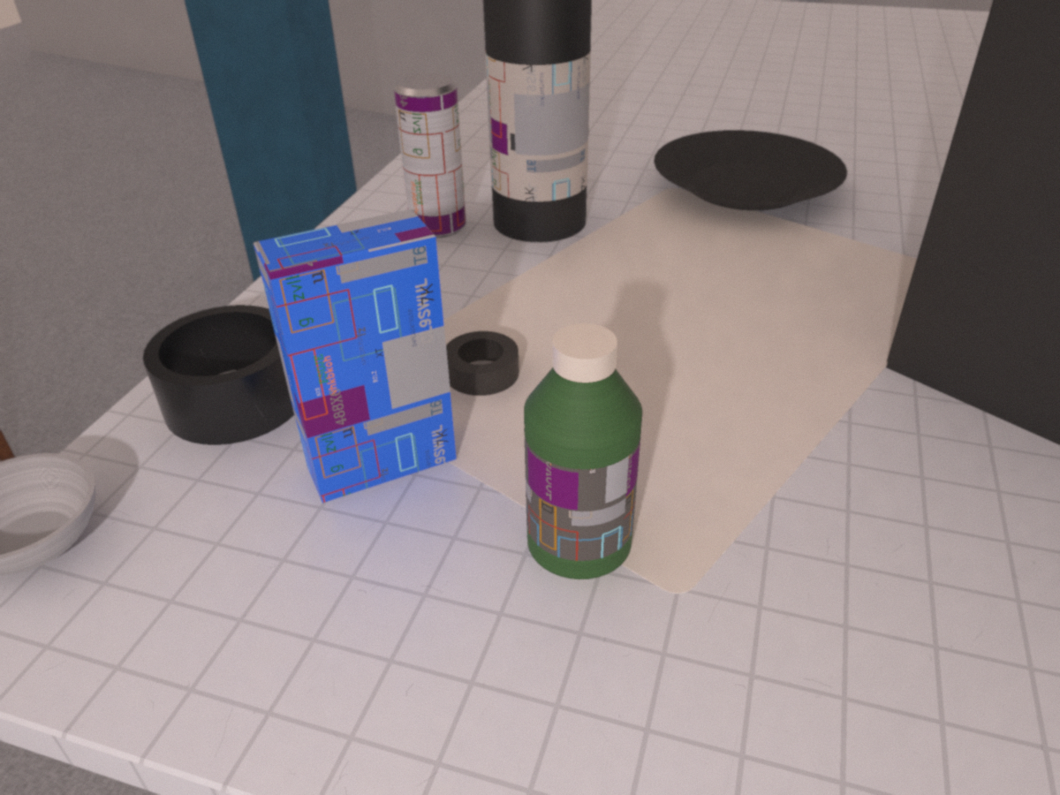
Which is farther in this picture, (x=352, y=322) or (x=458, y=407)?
(x=458, y=407)

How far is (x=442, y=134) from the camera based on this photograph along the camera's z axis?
2.332 ft

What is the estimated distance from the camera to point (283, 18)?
1.85 metres

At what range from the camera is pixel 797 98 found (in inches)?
41.78

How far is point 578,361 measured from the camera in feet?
1.25

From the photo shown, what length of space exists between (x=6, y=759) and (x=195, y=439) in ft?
3.71

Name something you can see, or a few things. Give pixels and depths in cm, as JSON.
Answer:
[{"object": "box", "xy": [362, 348], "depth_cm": 45.0}]

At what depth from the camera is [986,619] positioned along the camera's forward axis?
0.42 metres

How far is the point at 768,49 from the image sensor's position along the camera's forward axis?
123.5 cm

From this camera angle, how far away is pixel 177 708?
0.39 m

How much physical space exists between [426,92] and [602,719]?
1.687 ft

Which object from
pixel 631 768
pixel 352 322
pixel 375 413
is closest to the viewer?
pixel 631 768

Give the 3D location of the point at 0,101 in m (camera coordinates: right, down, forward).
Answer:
(-2.473, -1.384, 3.921)

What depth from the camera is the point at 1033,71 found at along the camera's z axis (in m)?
0.45

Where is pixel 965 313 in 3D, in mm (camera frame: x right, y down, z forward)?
(278, -54, 536)

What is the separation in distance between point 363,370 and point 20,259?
271.5 centimetres

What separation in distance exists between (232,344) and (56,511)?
0.533 ft

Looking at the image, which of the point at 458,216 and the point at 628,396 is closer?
the point at 628,396
